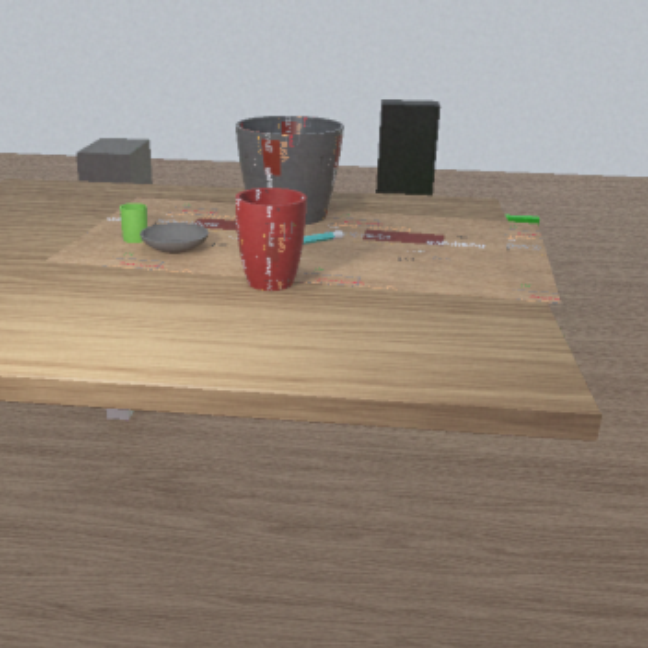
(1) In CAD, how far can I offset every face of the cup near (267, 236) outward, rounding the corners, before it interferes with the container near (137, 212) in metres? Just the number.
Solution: 0.19
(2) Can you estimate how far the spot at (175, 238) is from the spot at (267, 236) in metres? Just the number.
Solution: 0.23
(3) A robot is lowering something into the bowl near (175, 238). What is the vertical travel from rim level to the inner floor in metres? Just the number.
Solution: 0.02
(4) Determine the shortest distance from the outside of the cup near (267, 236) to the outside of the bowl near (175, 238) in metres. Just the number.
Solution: 0.09
